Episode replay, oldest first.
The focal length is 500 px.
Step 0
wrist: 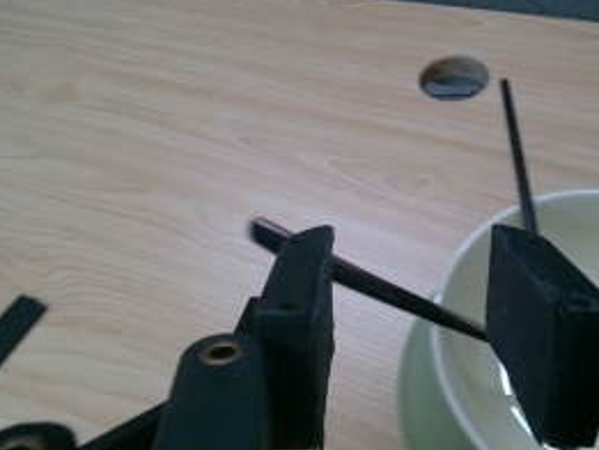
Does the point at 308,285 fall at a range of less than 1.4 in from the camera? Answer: no
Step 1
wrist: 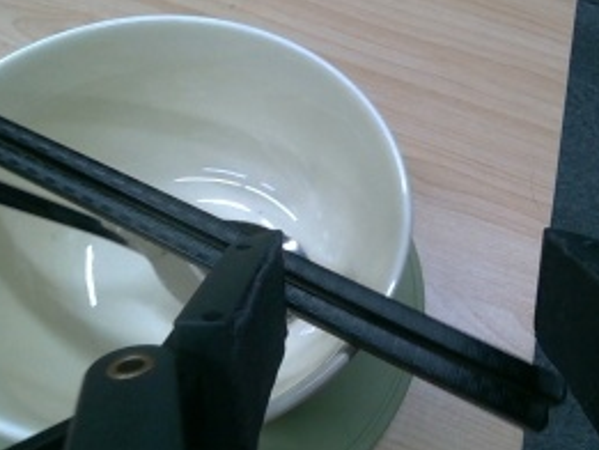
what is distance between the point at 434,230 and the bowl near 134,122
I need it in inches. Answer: 5 in
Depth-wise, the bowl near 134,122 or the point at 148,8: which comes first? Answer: the bowl near 134,122
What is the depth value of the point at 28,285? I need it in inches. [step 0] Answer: 13 in
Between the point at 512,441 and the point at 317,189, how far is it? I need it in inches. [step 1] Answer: 4 in
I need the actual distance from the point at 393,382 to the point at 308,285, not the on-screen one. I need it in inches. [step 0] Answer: 7 in
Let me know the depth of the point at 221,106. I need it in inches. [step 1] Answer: 7 in
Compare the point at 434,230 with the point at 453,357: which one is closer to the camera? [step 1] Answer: the point at 453,357
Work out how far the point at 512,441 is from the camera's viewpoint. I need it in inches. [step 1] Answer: 7 in
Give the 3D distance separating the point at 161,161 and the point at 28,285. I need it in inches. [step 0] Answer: 5 in
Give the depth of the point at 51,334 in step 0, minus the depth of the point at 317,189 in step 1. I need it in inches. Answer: 5 in
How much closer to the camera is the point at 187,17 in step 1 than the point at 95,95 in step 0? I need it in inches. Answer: 11 in
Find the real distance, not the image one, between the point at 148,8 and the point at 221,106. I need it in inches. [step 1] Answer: 5 in
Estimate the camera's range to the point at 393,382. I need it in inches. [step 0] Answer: 9 in
